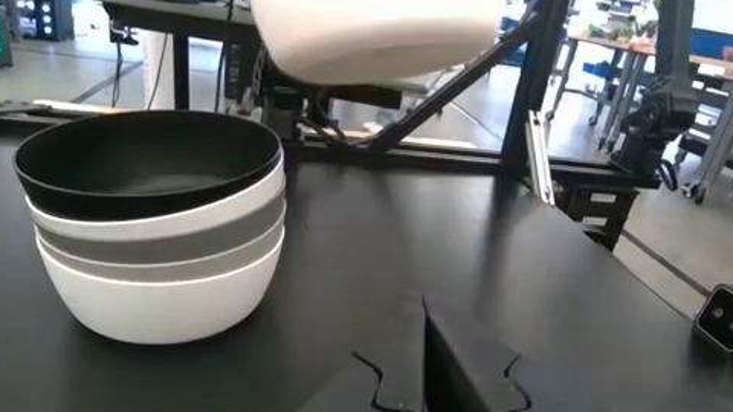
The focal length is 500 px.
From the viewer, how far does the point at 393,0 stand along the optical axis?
26.7 centimetres

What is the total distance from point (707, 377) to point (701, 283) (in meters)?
2.637

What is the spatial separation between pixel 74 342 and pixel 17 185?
10.85 inches

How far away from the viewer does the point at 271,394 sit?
0.299 m

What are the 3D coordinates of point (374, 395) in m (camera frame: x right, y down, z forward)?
(0.001, 0.024, 0.061)

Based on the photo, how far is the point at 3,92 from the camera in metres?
3.972

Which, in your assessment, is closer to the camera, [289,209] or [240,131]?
[240,131]

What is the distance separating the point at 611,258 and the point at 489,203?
168 millimetres

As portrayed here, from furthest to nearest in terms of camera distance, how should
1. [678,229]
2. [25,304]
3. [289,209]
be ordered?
[678,229] → [289,209] → [25,304]

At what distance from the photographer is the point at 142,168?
0.399 meters

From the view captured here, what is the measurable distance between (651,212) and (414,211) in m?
3.498

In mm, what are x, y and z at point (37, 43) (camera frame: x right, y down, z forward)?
(-3518, -1734, 5406)

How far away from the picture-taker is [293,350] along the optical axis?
1.112 ft

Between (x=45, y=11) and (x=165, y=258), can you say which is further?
(x=45, y=11)

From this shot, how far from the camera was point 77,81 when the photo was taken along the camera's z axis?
452.8 centimetres

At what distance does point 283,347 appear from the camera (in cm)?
34.1

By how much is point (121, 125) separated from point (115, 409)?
0.216 metres

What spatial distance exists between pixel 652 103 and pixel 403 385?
862 millimetres

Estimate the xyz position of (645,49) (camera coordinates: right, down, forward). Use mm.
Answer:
(2325, -1302, 4111)

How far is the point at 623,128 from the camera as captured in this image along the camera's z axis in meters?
0.843

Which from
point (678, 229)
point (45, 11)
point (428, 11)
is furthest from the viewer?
point (45, 11)

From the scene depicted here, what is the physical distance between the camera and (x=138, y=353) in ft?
1.035

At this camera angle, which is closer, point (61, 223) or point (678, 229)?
point (61, 223)
